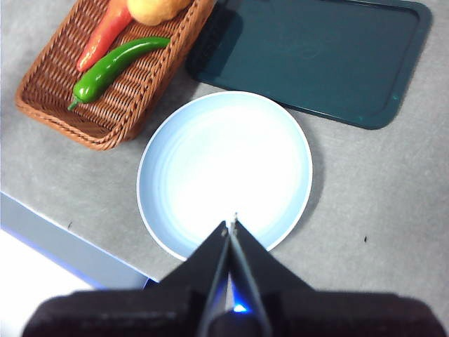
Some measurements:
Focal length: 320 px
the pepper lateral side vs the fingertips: Left.
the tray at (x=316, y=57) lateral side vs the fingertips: Right.
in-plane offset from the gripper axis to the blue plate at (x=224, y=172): 7 mm left, 66 mm down.
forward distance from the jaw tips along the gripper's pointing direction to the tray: 291 mm.
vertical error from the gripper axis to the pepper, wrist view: 46 mm up.
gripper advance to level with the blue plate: 235 mm.
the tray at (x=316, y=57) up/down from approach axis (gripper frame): 58 mm up.
